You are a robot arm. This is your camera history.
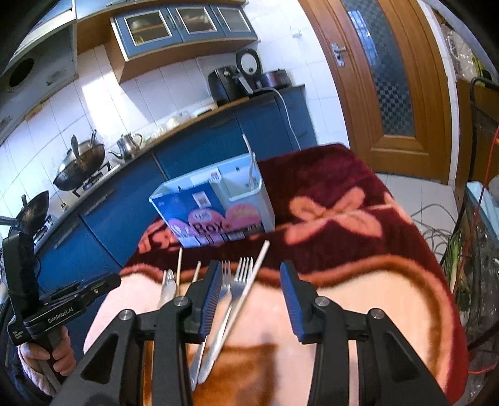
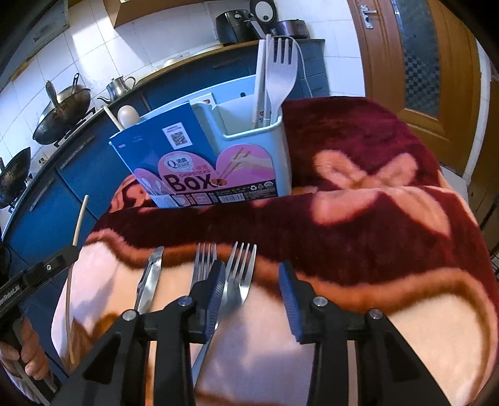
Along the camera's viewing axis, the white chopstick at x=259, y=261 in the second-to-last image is 24.7 cm out.
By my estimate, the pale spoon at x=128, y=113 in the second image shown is 18.0 cm from the camera.
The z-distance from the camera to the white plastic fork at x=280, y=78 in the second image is 12.5 cm.
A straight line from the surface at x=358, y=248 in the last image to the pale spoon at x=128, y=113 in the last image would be 28.7 cm long.
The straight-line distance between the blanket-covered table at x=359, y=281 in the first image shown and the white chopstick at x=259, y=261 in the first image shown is 12.9 cm.
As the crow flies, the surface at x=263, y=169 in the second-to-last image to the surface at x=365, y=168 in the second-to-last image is 27.0 cm.
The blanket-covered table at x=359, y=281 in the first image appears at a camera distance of 17.2 cm.
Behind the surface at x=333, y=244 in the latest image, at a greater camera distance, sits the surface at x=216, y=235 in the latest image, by 4.0 cm.
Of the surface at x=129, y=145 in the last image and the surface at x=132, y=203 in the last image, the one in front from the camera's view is the surface at x=129, y=145 in the last image.
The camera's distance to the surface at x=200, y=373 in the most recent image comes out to 9.5 cm.
